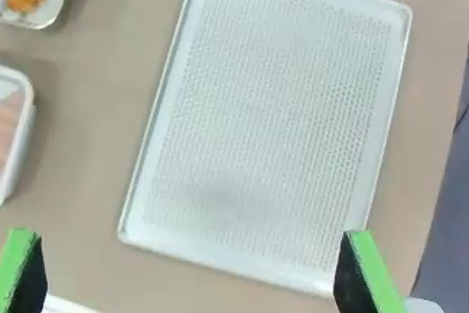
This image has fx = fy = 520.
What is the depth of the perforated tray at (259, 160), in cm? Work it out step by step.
True span ≈ 30.6 cm
Opposite edges: (158, 93), (381, 155)
Span in the image = √((381 − 158)² + (155 − 93)²) = 231 px
Distance from the camera = focal length × true span / span in the image = 520 × 30.6 / 231 = 68.9 cm
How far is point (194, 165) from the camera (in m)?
0.67
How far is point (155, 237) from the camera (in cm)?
65.8
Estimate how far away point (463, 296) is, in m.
1.46
